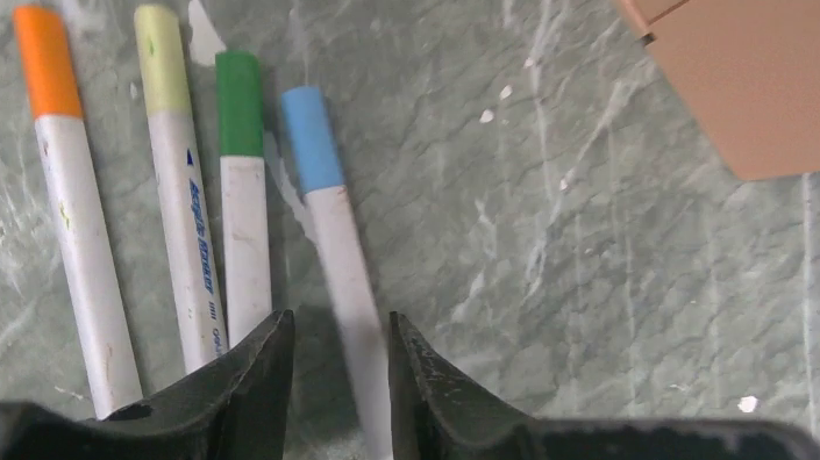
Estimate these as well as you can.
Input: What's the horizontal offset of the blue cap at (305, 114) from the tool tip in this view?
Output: 0.5 inches to the left
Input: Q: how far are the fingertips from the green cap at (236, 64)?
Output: 3.2 inches
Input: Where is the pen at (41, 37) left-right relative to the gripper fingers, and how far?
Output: 3.3 inches to the left
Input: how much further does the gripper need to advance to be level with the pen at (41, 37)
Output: 2.1 inches
